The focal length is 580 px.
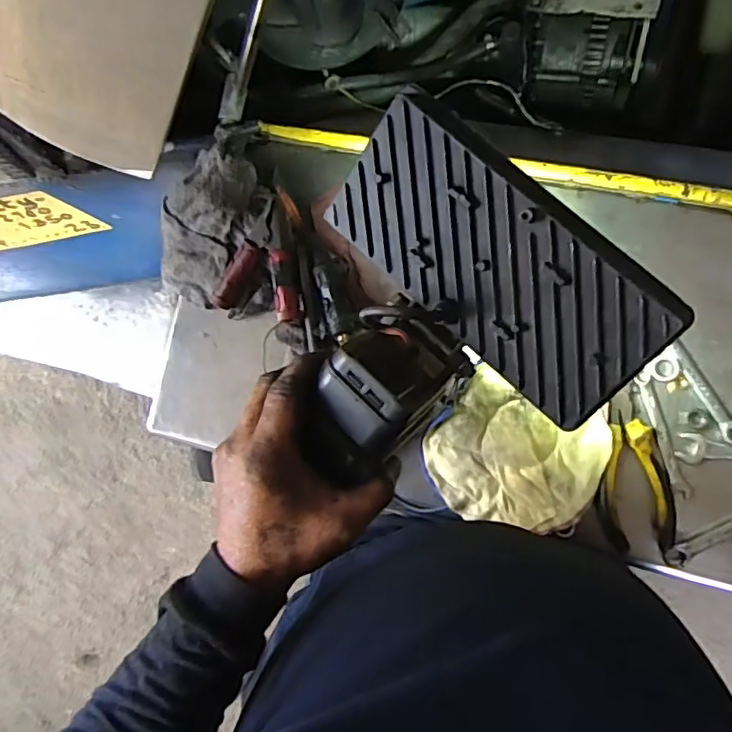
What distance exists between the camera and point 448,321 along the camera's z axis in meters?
0.364

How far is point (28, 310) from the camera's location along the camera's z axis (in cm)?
163.0

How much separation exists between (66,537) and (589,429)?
154.4 cm

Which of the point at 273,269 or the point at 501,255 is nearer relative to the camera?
the point at 501,255

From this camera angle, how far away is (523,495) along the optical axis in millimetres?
514

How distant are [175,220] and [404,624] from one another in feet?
1.416

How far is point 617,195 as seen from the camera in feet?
1.736

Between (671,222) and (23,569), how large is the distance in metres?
1.764

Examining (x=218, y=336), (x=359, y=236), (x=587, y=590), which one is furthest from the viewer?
(x=218, y=336)

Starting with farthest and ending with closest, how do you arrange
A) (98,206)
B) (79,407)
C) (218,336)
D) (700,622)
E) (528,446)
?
(79,407), (700,622), (98,206), (218,336), (528,446)

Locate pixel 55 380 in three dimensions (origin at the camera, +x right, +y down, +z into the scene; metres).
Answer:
(-0.862, 0.040, 1.622)

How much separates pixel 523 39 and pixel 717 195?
0.370 m

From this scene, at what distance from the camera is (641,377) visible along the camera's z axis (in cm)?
50.1

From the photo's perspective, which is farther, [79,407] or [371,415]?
[79,407]

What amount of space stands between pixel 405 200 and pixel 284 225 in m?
0.211

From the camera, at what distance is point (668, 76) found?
1.027 m

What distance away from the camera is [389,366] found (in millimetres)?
384

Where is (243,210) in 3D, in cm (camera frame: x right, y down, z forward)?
(-11.9, -15.1, 56.6)

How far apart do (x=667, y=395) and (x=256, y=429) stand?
355 mm

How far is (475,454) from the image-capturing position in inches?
20.65

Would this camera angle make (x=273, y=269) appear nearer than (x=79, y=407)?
Yes

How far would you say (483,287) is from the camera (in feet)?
1.166

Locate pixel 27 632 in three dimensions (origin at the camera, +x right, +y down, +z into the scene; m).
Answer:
(-0.893, 0.703, 1.541)
